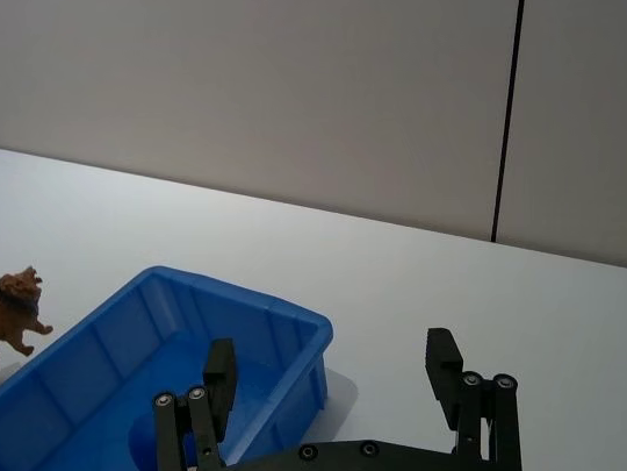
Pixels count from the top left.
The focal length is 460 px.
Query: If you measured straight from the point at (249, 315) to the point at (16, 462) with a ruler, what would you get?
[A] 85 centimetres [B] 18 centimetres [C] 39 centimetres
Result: [B]
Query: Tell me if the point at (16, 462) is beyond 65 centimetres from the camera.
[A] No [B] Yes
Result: [A]
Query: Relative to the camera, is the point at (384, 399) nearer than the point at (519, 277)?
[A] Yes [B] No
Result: [A]
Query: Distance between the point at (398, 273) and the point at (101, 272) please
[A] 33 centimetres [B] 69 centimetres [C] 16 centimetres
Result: [A]
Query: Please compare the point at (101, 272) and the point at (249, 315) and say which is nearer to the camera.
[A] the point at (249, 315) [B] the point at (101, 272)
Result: [A]
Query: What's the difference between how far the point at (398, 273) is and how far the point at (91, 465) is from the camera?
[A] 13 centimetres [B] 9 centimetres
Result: [A]
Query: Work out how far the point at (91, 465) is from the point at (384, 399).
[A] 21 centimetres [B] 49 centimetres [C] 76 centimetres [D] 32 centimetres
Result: [A]
